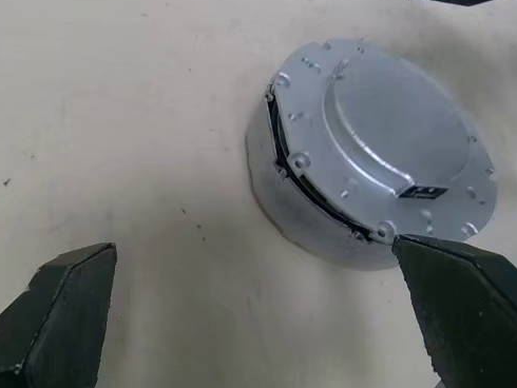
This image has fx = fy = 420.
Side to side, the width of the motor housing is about 8.8 centimeters.
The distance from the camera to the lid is 13.7 centimeters.
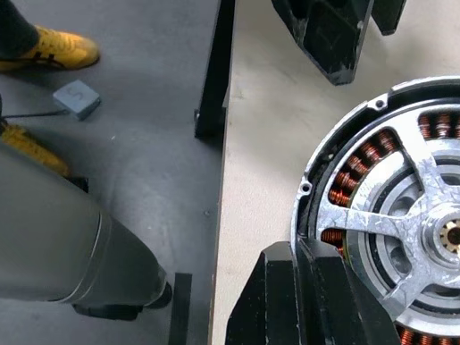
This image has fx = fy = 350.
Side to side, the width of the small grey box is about 8.8 centimeters.
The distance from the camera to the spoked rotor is 10.0 centimeters.
